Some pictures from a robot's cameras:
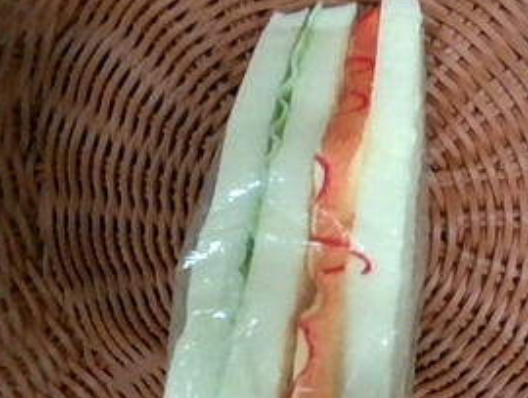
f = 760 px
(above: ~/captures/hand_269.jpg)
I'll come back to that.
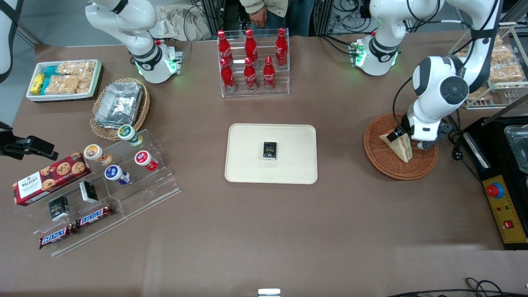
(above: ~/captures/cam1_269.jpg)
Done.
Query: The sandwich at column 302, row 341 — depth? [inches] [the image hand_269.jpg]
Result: Close to 6.6 inches.
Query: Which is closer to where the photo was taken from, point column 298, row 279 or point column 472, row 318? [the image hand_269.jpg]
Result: Point column 298, row 279.
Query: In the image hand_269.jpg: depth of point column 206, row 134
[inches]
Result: I'd estimate 10.3 inches.
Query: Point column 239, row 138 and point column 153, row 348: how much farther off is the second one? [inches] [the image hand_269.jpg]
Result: 3.0 inches more distance.
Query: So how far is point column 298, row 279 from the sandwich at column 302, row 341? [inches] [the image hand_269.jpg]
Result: I'd say 0.6 inches.
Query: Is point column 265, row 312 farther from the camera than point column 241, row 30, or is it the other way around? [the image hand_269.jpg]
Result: I think point column 241, row 30.
